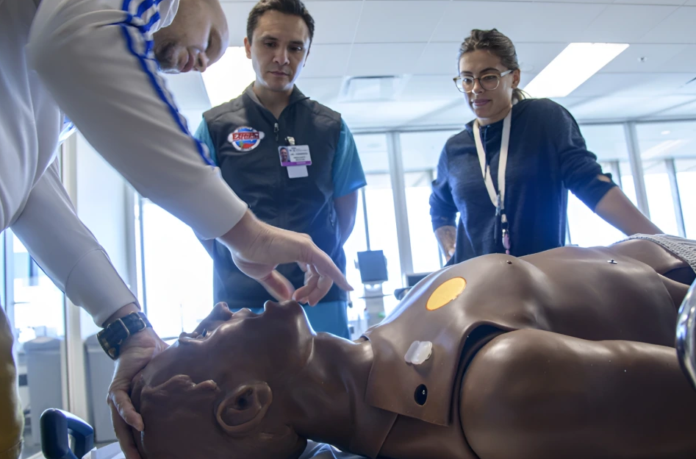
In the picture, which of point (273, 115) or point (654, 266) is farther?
point (273, 115)

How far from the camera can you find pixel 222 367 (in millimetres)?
922

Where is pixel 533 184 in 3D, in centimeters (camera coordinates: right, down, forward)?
(68, -16, 183)

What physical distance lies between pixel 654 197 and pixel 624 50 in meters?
4.20

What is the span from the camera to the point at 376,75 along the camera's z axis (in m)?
4.58

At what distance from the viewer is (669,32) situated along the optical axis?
4.18m

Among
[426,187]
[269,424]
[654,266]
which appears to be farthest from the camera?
[426,187]

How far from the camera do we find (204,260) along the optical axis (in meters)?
6.07

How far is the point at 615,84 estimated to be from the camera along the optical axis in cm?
512

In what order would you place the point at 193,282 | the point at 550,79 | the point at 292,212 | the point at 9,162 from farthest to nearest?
the point at 193,282, the point at 550,79, the point at 292,212, the point at 9,162

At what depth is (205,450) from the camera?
0.86 m

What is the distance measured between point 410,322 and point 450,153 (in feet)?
4.13

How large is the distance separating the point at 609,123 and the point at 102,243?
589cm

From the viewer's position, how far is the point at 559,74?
15.9 ft

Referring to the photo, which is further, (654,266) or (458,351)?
(654,266)

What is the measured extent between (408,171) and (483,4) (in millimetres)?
3787

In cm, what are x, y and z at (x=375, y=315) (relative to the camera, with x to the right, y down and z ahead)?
(26, 79, 464)

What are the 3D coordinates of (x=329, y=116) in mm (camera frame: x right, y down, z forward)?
(-70, -439, 1985)

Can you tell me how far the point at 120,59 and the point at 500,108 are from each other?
156 centimetres

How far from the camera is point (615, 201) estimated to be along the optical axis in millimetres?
1584

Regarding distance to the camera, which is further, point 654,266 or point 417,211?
point 417,211

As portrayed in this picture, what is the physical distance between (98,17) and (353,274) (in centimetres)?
508

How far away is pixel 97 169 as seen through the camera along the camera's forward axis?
14.4ft
